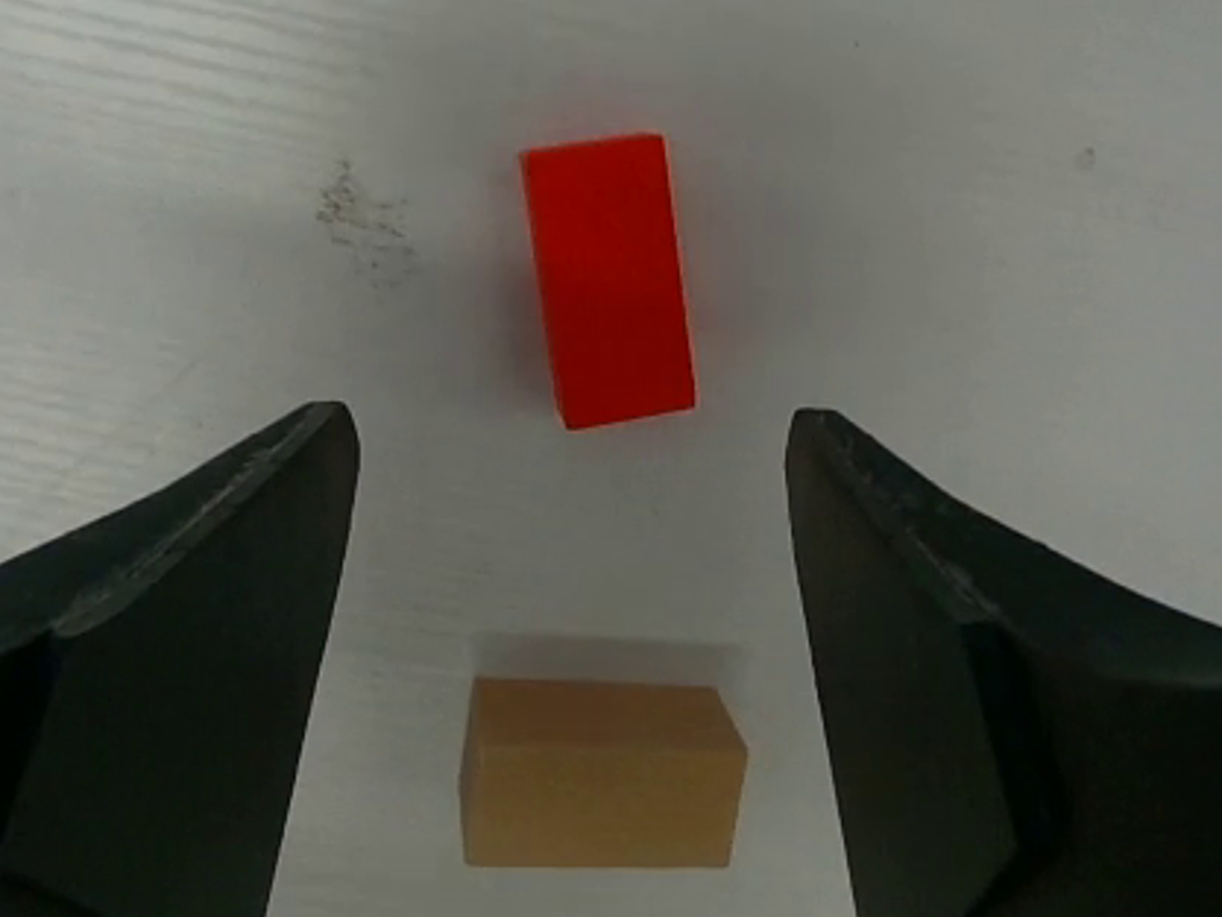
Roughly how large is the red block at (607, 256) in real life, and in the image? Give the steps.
True size ≈ 4.9 cm
Opposite edges: (591, 141), (630, 416)
Size in the image = √((630 - 591)² + (416 - 141)²) = 278 px
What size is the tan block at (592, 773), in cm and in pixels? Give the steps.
True size ≈ 5.1 cm
Opposite edges: (464, 773), (742, 773)
Size in the image = 742 - 464 = 278 px
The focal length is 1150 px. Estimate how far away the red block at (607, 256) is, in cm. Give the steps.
Depth = focal length · true size / size in the image = 1150 · 4.9 / 278 = 20.3 cm
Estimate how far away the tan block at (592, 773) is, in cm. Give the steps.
Depth = focal length · true size / size in the image = 1150 · 5.1 / 278 = 21.1 cm
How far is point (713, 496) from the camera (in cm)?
22.4
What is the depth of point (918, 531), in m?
0.099
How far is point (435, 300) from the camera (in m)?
0.207
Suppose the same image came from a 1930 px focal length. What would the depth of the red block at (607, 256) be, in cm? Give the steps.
Depth = focal length · true size / size in the image = 1930 · 4.9 / 278 = 34.0 cm
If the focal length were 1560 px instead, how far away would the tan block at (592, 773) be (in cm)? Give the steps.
Depth = focal length · true size / size in the image = 1560 · 5.1 / 278 = 28.6 cm
